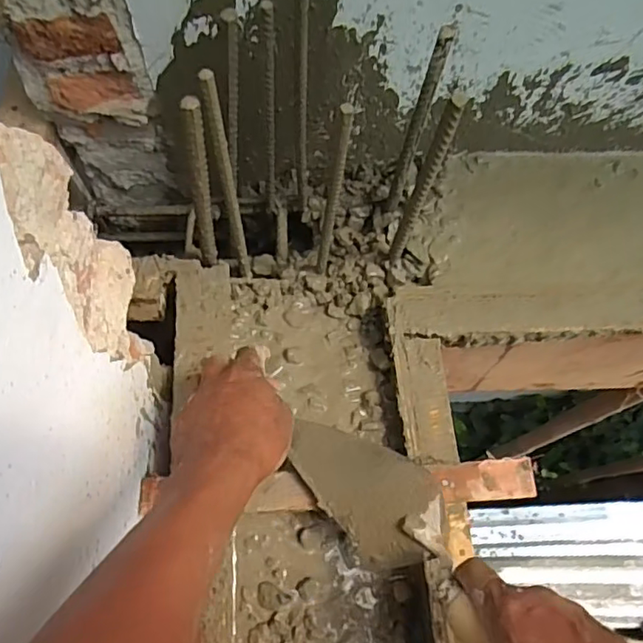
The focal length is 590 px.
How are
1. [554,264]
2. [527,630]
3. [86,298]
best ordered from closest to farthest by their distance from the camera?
1. [527,630]
2. [86,298]
3. [554,264]

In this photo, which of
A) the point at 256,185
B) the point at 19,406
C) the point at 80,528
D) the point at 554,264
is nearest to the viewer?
the point at 19,406

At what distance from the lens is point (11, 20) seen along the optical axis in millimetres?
505

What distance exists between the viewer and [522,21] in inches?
21.66

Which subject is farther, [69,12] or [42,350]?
[69,12]

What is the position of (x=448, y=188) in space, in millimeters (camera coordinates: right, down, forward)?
(151, -158, 700)

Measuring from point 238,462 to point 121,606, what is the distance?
10.8cm

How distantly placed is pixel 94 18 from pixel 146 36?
0.05 m

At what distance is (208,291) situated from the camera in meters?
0.60

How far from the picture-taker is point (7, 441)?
290 mm

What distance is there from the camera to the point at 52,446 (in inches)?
13.39

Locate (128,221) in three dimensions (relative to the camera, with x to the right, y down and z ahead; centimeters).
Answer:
(-26.9, -14.0, 82.5)

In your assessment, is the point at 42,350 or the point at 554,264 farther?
the point at 554,264

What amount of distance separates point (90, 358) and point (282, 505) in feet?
0.69

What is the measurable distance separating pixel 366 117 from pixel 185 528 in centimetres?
50.2

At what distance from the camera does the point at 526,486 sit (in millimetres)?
528

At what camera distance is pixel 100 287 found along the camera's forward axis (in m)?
0.47

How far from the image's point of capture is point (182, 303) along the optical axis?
0.59 m

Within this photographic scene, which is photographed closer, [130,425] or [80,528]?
[80,528]

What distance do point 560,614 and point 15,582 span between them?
0.30 metres

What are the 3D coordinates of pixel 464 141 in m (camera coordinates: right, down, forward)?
(0.169, -0.213, 0.700)

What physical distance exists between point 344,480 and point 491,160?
0.44 meters

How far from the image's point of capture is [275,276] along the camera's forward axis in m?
0.68
